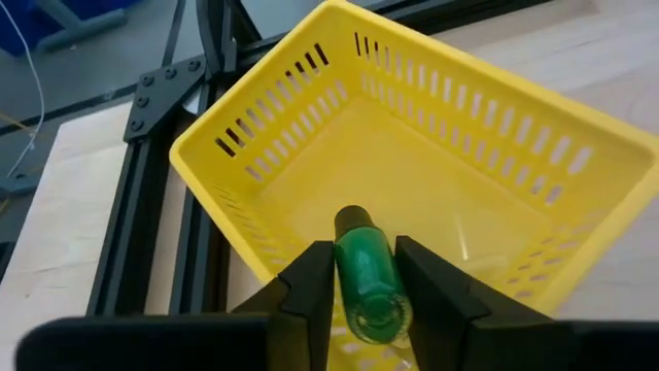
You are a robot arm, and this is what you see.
**Question:** Less than 0.06 m between the lens and the green bottle @ (368, 277)? (yes/no)
**Answer:** No

**Question:** Along the viewing direction, how far away is the yellow bin @ (310, 135), in m?
**Answer:** 0.198 m

**Question:** The spot at (579, 108) or the spot at (112, 239), farther from camera?
**Answer:** The spot at (112, 239)

**Question:** Can you measure the green bottle @ (368, 277) to the yellow bin @ (310, 135), in m?
**Answer:** 0.127 m

